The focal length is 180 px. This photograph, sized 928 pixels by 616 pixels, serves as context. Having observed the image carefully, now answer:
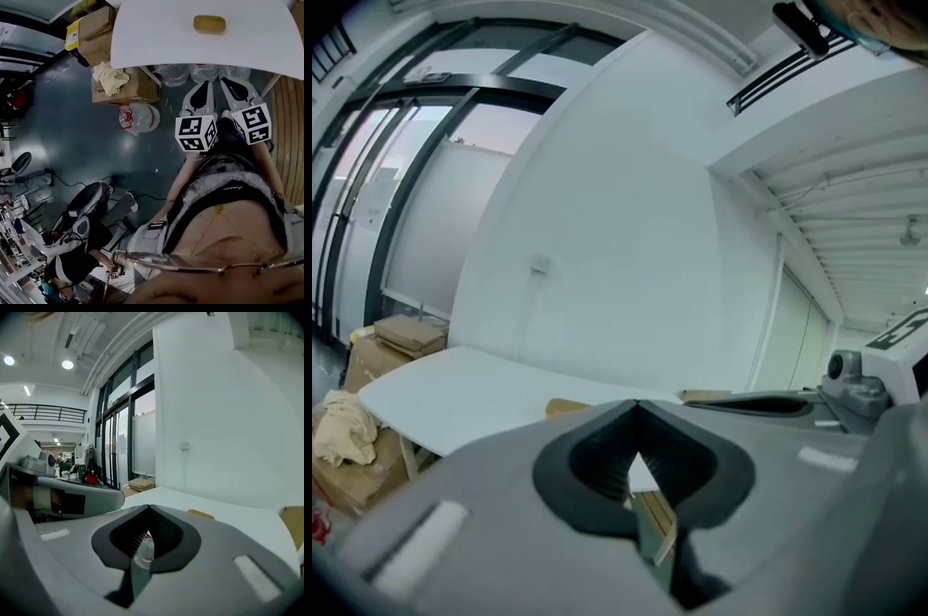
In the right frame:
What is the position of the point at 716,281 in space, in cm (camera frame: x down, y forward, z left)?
(-18.8, 118.2, -68.7)

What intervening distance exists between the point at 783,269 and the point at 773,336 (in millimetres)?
847

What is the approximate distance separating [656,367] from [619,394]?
0.360m

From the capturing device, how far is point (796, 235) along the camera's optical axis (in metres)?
1.360

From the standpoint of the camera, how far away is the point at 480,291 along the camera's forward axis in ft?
2.527

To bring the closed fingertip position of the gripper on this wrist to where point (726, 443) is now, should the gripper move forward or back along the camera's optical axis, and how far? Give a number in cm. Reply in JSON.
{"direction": "back", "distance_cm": 5.9}

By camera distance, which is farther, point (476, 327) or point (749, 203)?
point (749, 203)

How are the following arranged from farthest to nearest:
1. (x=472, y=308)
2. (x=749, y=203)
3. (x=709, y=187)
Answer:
(x=749, y=203), (x=709, y=187), (x=472, y=308)

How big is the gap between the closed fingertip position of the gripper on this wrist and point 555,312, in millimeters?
849

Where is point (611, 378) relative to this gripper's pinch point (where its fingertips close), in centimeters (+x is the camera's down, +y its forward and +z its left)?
(34.4, 88.3, 7.1)

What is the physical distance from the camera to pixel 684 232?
3.499 ft

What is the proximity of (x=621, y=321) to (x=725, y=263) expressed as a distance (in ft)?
2.909

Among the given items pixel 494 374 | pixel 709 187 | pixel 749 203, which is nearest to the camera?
pixel 494 374

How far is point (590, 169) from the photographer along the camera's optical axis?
0.865 meters

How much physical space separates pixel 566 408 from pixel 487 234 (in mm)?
847

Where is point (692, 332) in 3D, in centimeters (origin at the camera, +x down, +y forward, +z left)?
(16.6, 114.7, -48.5)

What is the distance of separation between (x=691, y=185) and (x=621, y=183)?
0.514 meters

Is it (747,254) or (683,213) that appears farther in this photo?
(747,254)

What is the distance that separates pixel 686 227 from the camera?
1069 millimetres

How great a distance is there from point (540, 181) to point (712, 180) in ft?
3.900

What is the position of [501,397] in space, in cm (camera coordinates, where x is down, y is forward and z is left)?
(28.9, 50.6, 39.0)

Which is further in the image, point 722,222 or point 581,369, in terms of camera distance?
point 722,222

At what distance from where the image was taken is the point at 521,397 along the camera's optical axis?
1.810ft

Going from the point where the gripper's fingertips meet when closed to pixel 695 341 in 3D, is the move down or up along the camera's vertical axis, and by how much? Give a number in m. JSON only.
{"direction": "down", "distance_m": 0.171}

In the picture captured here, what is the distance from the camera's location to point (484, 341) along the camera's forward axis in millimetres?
786

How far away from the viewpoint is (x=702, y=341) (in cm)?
118.0

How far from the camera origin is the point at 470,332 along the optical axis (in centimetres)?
76.1
